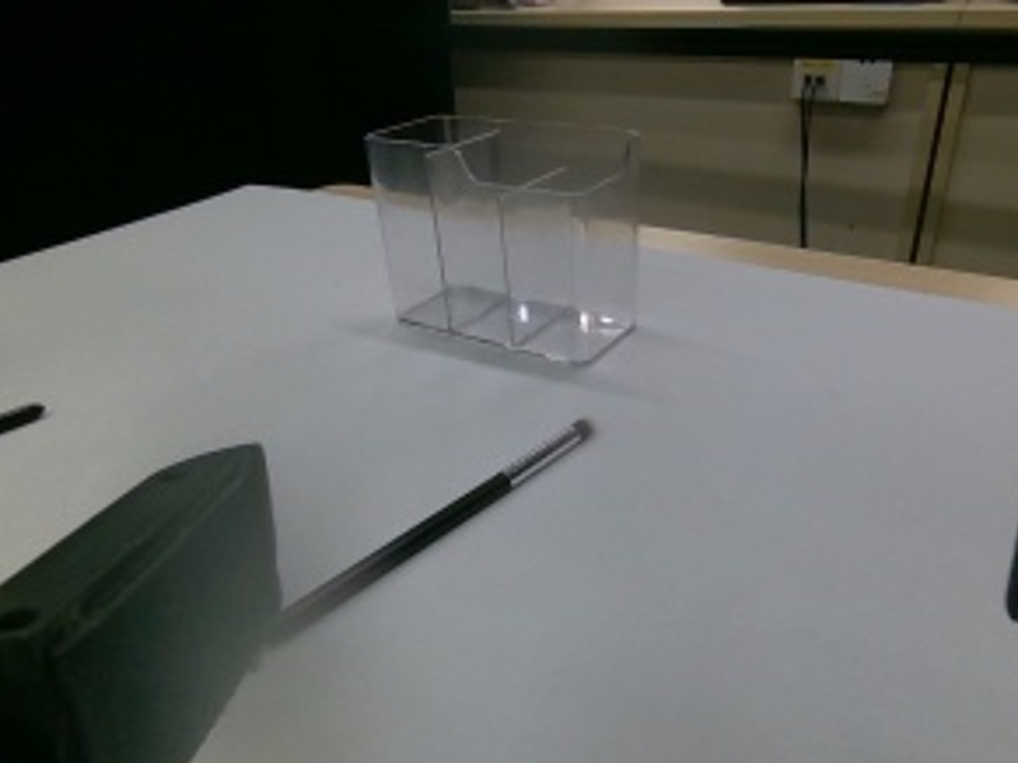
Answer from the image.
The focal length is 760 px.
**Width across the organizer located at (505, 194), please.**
Looks like 5.2 inches.

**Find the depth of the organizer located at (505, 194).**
I'd estimate 13.5 inches.

